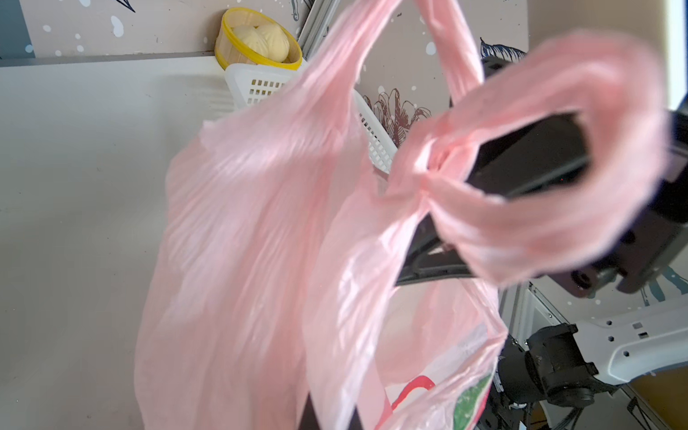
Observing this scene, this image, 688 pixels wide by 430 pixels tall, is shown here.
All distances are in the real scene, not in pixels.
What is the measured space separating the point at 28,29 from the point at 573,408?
0.87m

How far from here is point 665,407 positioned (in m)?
0.71

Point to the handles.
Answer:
(430, 171)

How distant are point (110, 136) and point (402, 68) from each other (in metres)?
0.61

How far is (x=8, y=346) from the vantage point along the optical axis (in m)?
0.23

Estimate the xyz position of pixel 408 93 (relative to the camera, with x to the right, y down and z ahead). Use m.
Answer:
(0.151, -0.272, 0.739)

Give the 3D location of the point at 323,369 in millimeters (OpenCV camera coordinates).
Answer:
(-5, 37, 77)

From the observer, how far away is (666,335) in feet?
1.20

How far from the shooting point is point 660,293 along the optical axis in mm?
634

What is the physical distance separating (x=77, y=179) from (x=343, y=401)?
15.76 inches

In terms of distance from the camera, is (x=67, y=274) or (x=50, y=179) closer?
(x=67, y=274)

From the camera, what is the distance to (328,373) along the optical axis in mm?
76

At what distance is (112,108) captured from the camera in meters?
0.39

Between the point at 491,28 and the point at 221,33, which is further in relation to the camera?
the point at 491,28

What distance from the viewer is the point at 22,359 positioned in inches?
8.96

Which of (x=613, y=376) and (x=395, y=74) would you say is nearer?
(x=613, y=376)

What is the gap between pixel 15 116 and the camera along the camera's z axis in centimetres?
32.1

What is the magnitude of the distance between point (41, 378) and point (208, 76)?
47.3 centimetres
